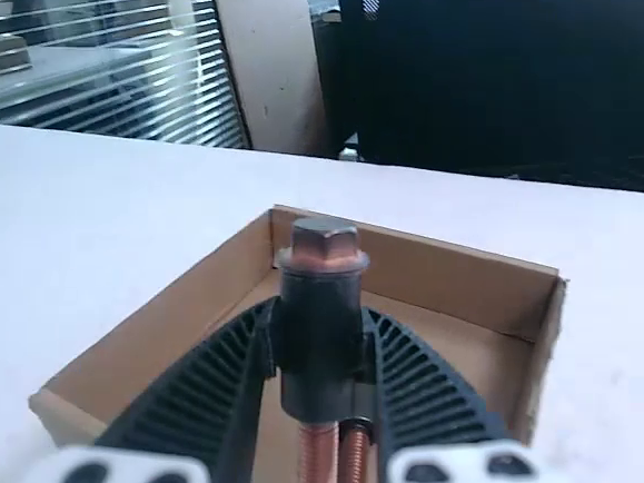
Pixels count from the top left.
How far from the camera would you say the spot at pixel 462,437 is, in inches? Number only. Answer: 3.2
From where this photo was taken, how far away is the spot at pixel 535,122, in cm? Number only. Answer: 52.8
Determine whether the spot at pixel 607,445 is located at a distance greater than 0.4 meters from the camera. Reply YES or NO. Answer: NO
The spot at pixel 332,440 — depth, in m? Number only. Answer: 0.120
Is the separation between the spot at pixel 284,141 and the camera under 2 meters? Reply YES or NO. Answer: YES
